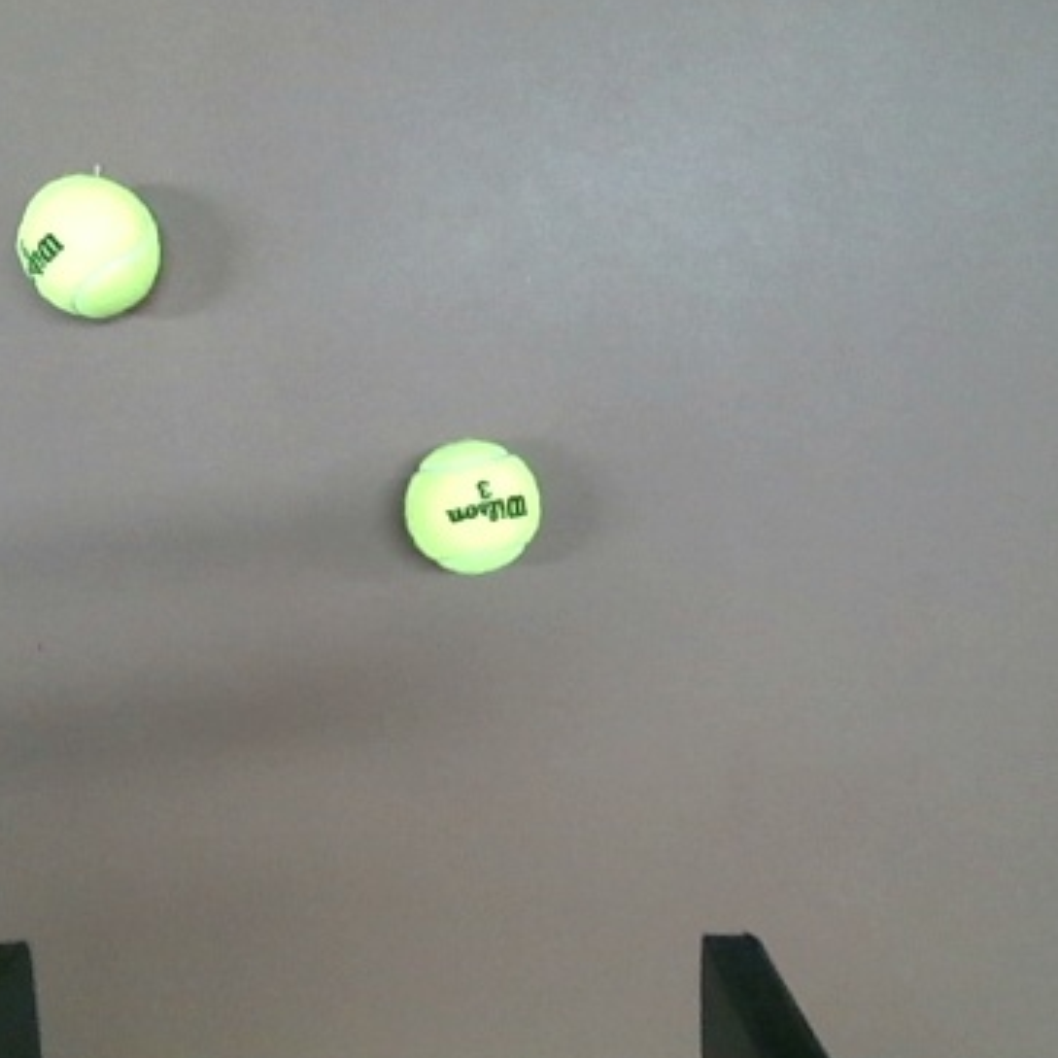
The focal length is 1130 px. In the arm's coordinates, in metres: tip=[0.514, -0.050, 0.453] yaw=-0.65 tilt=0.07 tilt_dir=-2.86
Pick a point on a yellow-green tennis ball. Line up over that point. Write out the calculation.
Yellow-green tennis ball: pixel (473, 496)
Spot straight below the gripper: (448, 528)
Offset right in the picture ≈ 0.013 m
Offset up in the picture ≈ 0.016 m
Picture right, in the arm's axes = (cos(yaw), sin(yaw)) = (cos(-0.65), sin(-0.65)) = (0.796, -0.605)
Picture up, in the arm's axes = (-sin(yaw), cos(yaw)) = (0.605, 0.796)
Move = offset right · picture right + offset up · picture up = 0.013 · (0.796, -0.605) + 0.016 · (0.605, 0.796) = (0.020, 0.005) m
Goal = tip + move = (0.514, -0.050) + (0.020, 0.005) = (0.534, -0.045) m
Distance to move = √(0.020² + 0.005²) = 0.021 m
Lined up before the move (within 0.02 m)? 0.021 ≥ 0.02, so no
